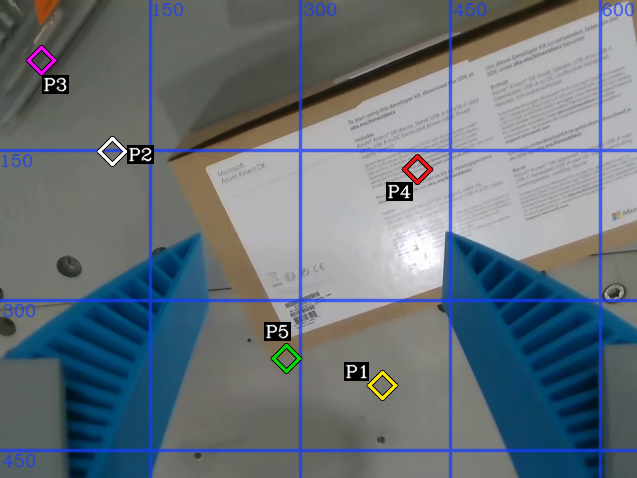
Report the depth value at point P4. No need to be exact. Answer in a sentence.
That's 36 cm.
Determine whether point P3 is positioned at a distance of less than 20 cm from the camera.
No.
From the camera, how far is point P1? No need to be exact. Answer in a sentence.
I'd say 50 cm.
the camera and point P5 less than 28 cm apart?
No.
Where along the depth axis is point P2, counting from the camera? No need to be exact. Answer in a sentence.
The camera is 42 cm from point P2.
